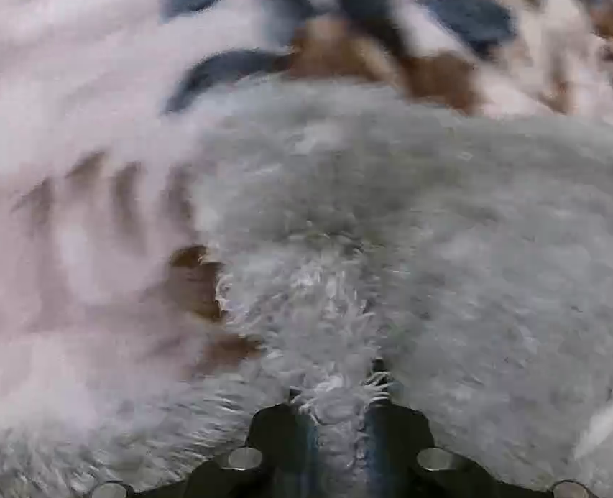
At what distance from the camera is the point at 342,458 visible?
0.099m

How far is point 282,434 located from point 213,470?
19 mm

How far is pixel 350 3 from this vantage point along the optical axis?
0.129 meters

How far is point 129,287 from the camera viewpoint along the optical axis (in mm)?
109

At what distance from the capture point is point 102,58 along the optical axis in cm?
11.0

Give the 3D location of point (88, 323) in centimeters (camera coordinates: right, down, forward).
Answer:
(-5.8, 1.9, 10.6)

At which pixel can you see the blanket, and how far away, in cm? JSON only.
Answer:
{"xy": [18, 94], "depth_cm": 10.2}

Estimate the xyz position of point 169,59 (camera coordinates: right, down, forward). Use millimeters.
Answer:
(-40, -54, 115)

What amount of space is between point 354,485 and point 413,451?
0.078 feet

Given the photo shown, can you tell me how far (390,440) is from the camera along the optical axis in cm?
8.7

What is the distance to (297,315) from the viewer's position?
107 mm

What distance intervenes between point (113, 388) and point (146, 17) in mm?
106

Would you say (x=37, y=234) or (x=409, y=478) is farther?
(x=37, y=234)

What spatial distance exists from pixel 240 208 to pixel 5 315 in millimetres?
71

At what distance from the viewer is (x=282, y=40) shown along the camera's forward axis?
12.3cm

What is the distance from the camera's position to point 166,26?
0.380 feet
